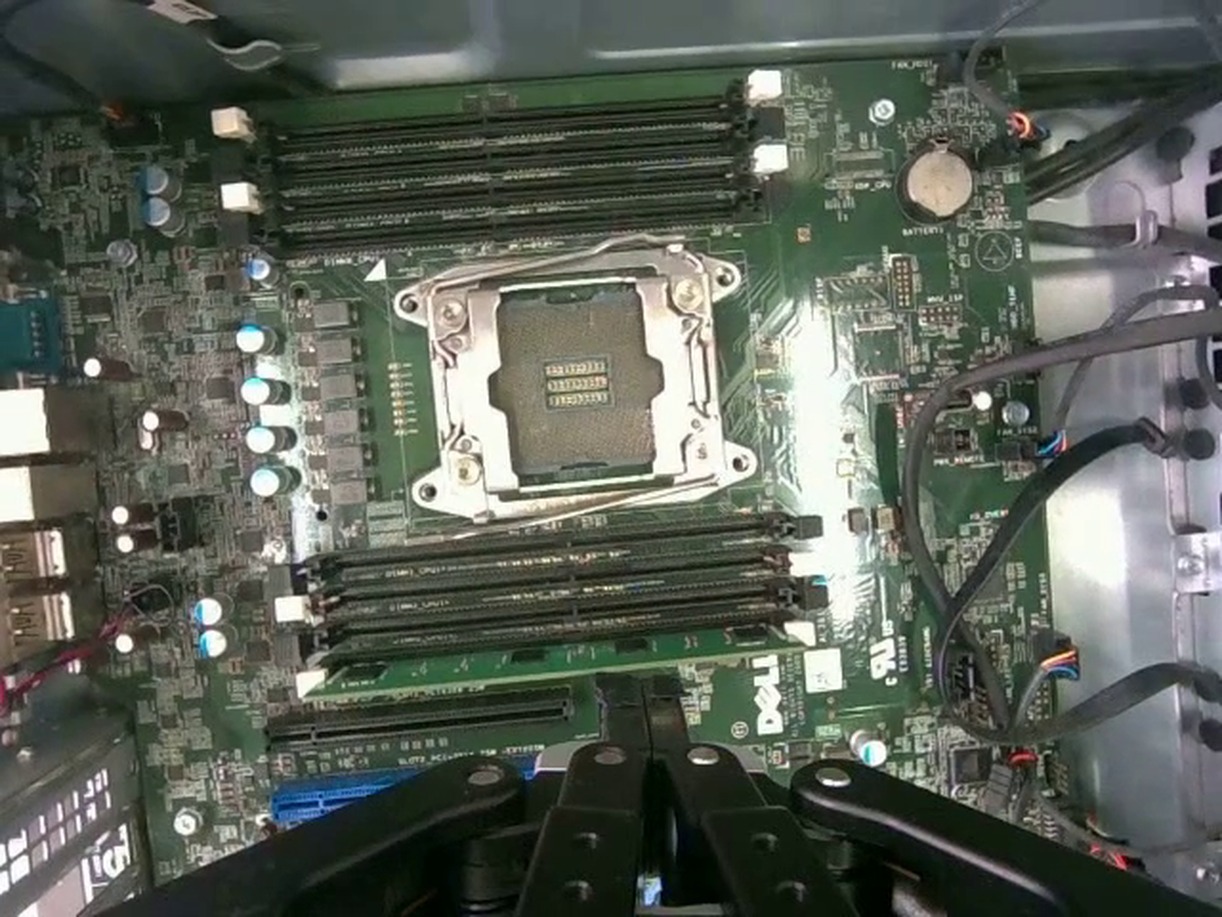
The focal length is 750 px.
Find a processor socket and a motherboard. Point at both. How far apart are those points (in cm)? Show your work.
Processor socket: pixel (575, 362), depth ≈ 22.4 cm
Motherboard: pixel (493, 400), depth ≈ 22.2 cm
Difference across the image ≈ 2.7 cm
Depth difference = 22.4 − 22.2 = 0.2 cm
Straight-line distance = √(difference across the image² + depth difference²) = √(2.7² + 0.2²) = 2.7 cm
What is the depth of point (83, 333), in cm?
22.0
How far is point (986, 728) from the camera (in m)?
0.230
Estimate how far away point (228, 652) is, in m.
0.226
